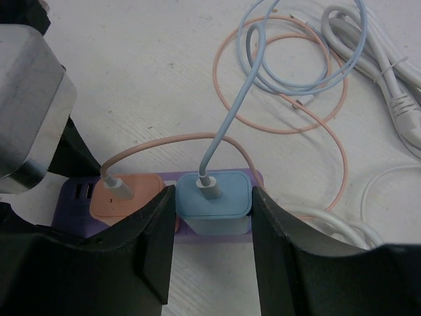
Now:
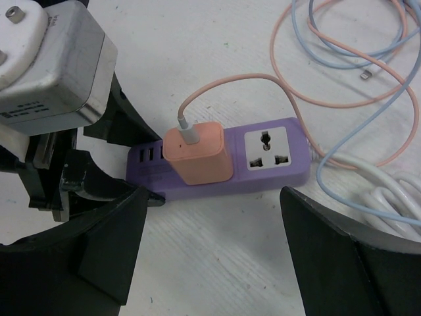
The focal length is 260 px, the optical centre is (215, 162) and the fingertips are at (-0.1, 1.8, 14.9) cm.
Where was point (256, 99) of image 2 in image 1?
[201, 122]
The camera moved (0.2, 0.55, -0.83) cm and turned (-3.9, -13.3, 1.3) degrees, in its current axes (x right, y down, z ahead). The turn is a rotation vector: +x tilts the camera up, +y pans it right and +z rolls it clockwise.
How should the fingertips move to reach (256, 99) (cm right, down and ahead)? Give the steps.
In image 1: (201, 122)
Lens distortion: small
With the camera's turn undone = (201, 122) rotated by (3.9, 13.3, -1.3) degrees = (261, 103)
Disparity in x = 261 − 256 = 5 px, too small to triangulate
Estimated depth ≈ 24.8 cm
Right of the camera = (x − centre x) × depth / focal length = (256 − 215) × 24.8 / 260 = 3.9 cm
Down from the camera = (y − centre y) × depth / focal length = (99 − 162) × 24.8 / 260 = -6.0 cm
Offset = (right, down, depth) − fingertips = (3.9, -6.0, 24.8) − (-0.1, 1.8, 14.9) = (4.0, -7.8, 9.9) cm
Between the fingers? no
